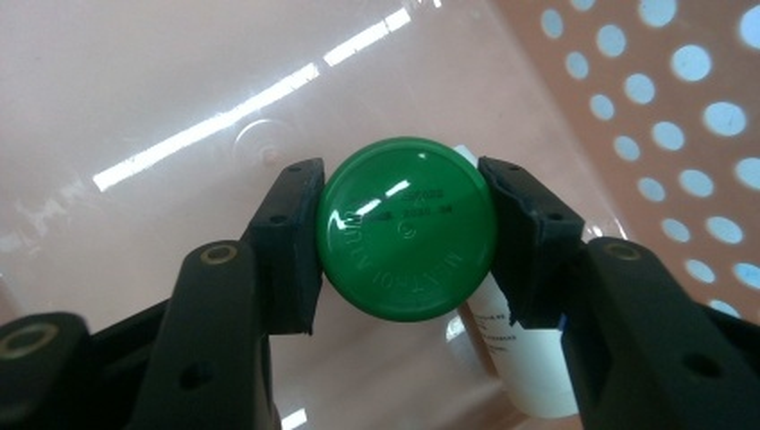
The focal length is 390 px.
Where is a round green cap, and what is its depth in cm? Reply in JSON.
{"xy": [407, 230], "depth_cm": 8.9}
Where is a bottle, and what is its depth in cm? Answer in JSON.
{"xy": [527, 357], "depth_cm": 10.6}
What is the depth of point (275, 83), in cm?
13.5
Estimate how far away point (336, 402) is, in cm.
13.6
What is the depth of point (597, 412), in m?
0.062
